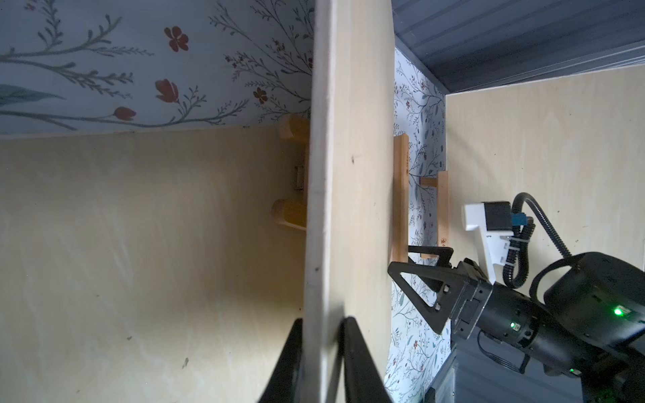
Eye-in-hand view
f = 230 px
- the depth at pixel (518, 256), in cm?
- 26.6 cm
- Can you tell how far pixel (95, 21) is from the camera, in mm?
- 142 mm
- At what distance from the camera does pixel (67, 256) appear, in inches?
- 4.7 in
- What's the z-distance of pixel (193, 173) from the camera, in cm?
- 16.3 cm
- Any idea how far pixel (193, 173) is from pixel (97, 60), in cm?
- 8.4 cm
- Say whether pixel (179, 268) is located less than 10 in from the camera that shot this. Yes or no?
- yes
